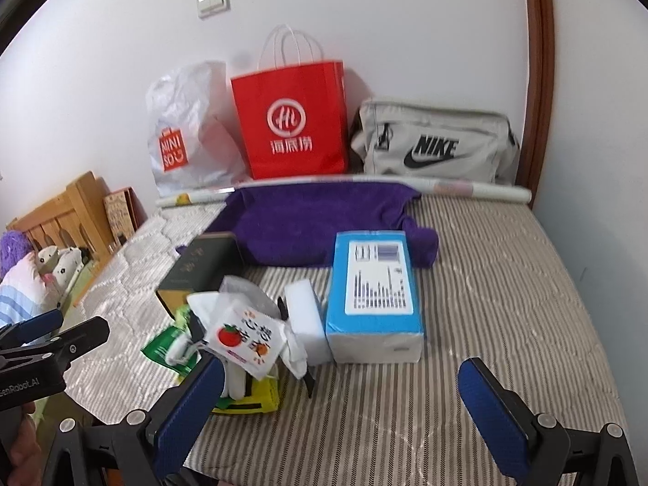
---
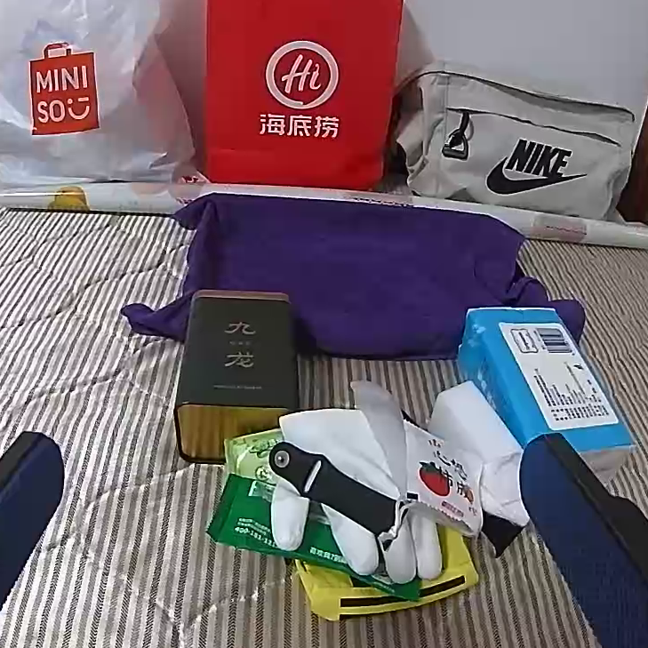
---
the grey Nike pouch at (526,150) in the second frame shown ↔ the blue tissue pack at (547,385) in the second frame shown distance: 38.5 cm
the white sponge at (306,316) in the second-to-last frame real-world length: 9.1 cm
